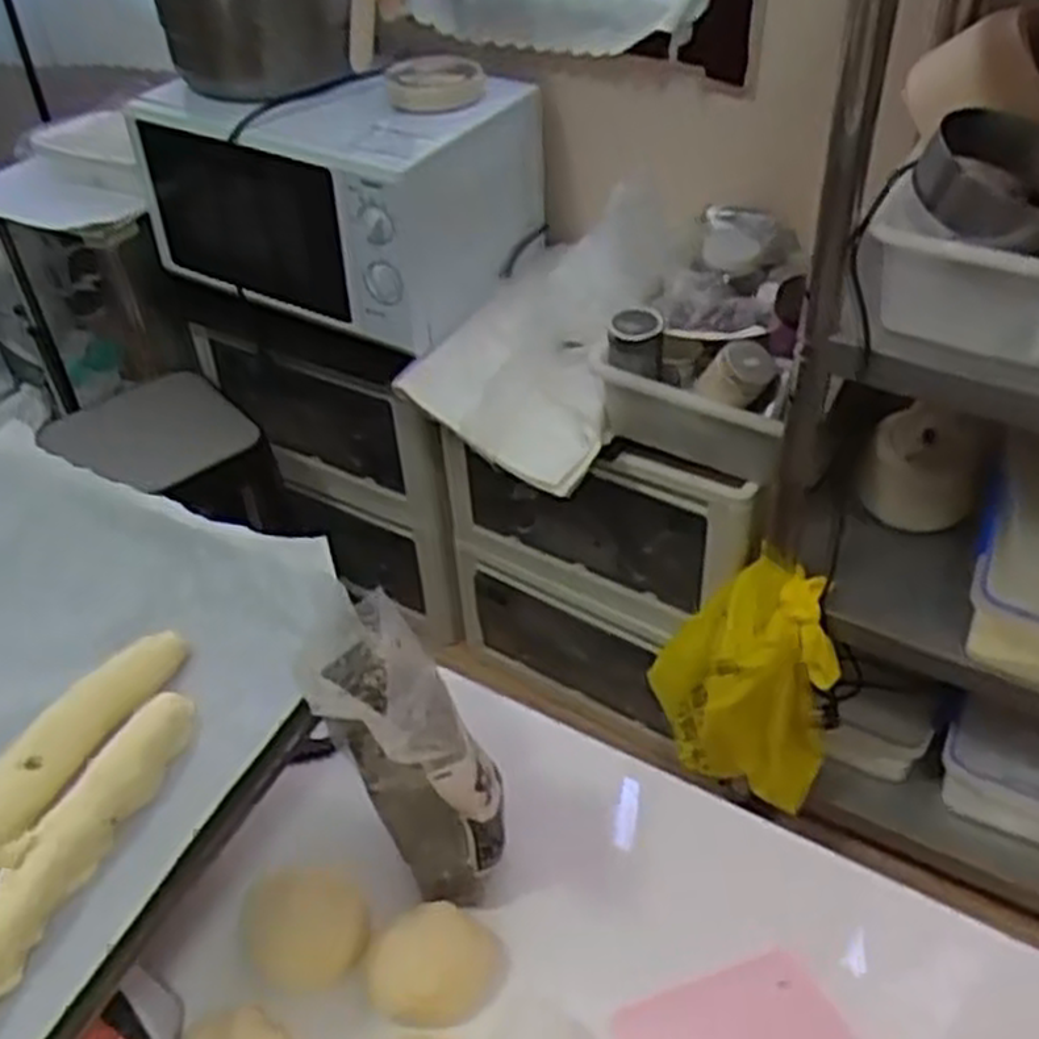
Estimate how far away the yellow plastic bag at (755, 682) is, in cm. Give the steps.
Edges: (801, 567), (708, 778)
True span ≈ 28.8 cm
Apparent span = √((801 − 708)² + (778 − 567)²) = 231 px
Focal length ≈ 1050 px
Depth = focal length × true span ÷ apparent span = 1050 × 28.8 ÷ 231 = 130.9 cm
